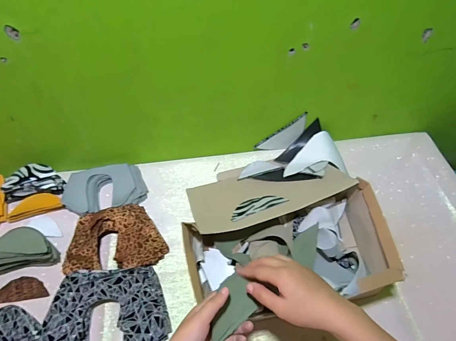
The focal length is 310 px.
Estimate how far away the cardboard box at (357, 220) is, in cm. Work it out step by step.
Edge pixels: (190, 283), (390, 231)
Real span: about 36.4 cm
Apparent span = sqrt((390 - 190)^2 + (283 - 231)^2) = 207 px
Distance from the camera = focal length * real span / apparent span = 310 * 36.4 / 207 = 54.5 cm
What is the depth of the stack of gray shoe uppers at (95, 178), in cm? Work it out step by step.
Edge pixels: (62, 200), (145, 183)
Real span: about 18.8 cm
Apparent span = sqrt((145 - 62)^2 + (200 - 183)^2) = 85 px
Distance from the camera = focal length * real span / apparent span = 310 * 18.8 / 85 = 68.6 cm
